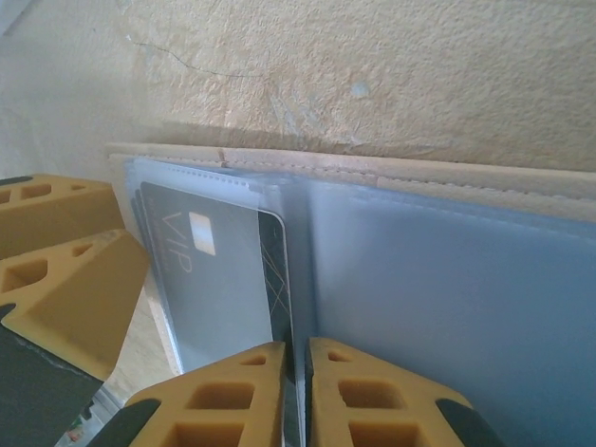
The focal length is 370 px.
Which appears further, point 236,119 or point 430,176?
point 236,119

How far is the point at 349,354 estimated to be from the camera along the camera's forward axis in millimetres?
82

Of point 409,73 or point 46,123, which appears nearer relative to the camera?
point 409,73

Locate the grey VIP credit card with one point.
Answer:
[222, 271]

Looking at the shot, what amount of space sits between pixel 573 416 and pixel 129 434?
0.240 ft

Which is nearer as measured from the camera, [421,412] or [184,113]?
[421,412]

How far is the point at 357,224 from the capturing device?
0.257ft

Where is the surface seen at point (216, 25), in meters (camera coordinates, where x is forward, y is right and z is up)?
(0.087, -0.019, 0.046)

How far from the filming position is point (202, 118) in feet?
0.333

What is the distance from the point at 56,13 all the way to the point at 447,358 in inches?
6.56

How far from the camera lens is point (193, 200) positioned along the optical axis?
10.4 cm

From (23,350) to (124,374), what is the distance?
0.180m

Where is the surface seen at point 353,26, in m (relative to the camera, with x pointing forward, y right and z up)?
(0.066, 0.010, 0.035)

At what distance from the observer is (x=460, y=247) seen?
0.218 ft

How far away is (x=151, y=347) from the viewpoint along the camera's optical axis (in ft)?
0.639

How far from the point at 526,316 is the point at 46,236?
14.6 cm

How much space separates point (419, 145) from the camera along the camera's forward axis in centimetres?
6.6

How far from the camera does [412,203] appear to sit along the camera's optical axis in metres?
0.070
